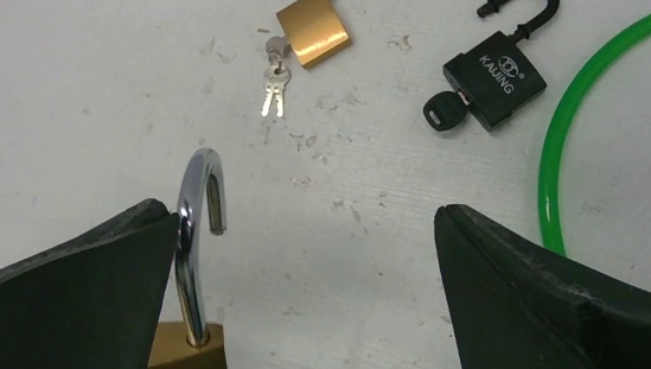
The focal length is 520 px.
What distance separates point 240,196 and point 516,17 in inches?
10.04

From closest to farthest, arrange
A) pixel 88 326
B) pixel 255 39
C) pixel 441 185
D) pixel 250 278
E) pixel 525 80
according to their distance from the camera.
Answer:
pixel 88 326 < pixel 525 80 < pixel 441 185 < pixel 250 278 < pixel 255 39

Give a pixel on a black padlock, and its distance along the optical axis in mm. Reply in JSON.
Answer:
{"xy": [493, 84], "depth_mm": 349}

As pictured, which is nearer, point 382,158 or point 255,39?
point 382,158

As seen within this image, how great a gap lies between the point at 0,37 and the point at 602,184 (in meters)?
0.598

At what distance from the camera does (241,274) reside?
0.413 m

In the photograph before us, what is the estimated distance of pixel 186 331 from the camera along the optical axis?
0.615 ft

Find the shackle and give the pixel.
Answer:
[195,221]

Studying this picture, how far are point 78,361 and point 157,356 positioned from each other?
0.316ft

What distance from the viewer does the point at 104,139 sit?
1.559 ft

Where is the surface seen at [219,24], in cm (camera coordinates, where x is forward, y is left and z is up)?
(45.7, 9.6, 14.6)

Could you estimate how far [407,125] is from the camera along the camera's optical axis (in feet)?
1.281

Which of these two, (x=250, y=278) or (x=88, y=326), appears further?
(x=250, y=278)

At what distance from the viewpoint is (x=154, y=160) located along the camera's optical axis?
1.491 feet

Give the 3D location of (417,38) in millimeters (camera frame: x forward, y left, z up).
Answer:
(398, -72, 114)

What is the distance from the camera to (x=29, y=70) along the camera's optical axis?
521mm

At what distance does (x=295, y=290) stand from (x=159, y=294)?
0.264 metres

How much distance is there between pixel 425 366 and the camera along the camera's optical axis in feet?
1.186

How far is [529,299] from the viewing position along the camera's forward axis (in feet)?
0.292
